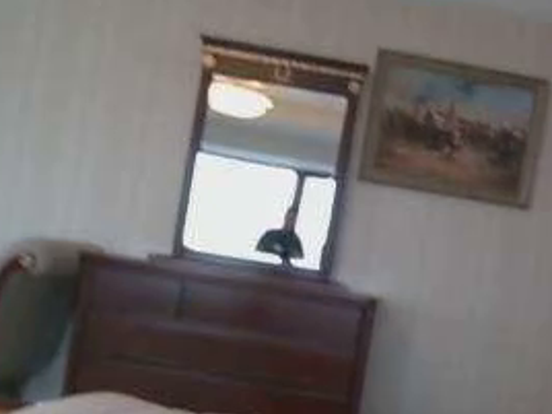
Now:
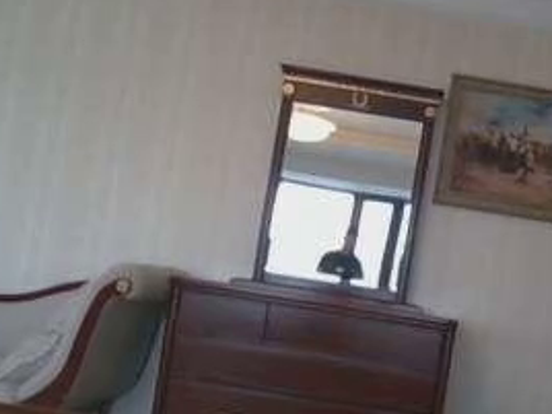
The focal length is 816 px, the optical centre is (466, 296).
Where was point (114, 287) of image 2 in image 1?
[18, 262]
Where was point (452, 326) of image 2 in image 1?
[372, 304]
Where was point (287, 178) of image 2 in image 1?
[205, 151]
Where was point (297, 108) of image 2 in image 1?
[217, 80]
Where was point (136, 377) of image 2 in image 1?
[51, 356]
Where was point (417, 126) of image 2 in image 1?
[340, 101]
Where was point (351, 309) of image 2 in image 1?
[270, 287]
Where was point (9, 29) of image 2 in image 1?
out of view
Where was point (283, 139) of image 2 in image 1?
[202, 111]
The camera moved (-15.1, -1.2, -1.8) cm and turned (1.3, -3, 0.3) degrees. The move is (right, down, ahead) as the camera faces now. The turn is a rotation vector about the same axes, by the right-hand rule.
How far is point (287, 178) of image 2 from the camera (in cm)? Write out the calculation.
Match in image 1: (205, 151)
Lens distortion: small
With the camera's turn undone = (205, 151) rotated by (-1.3, 3, -0.3) degrees = (252, 173)
Disparity in x = 252 - 287 = -35 px
Pixels from centre = 252 - 466 = -214 px
Depth = (focal length × move right - pixels from centre × move ahead) / disparity = (816 × (-15.1) - (-214) × (-1.8)) / (-35) = (-12321.6 - 385.2) / (-35) = -12706.8 / (-35) = 363.1 cm
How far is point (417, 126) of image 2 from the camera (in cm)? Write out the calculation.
Match in image 1: (340, 101)
Lens distortion: small
With the camera's turn undone = (340, 101) rotated by (-1.3, 3, -0.3) degrees = (383, 122)
Disparity in x = 383 - 417 = -34 px
Pixels from centre = 383 - 466 = -83 px
Depth = (focal length × move right - pixels from centre × move ahead) / disparity = (816 × (-15.1) - (-83) × (-1.8)) / (-34) = (-12321.6 - 149.4) / (-34) = -12471 / (-34) = 366.8 cm
